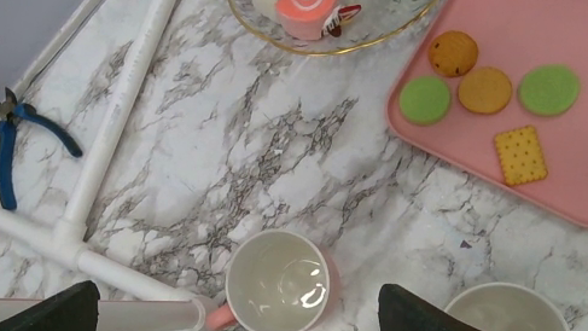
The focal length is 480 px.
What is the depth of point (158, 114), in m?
0.529
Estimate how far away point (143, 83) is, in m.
0.541
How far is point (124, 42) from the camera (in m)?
0.556
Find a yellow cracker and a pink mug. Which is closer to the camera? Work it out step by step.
Yellow cracker: pixel (522, 158), depth ≈ 39.6 cm
Pink mug: pixel (283, 282), depth ≈ 44.5 cm
Compare the depths: 39.6 < 44.5
Closer to the camera: yellow cracker
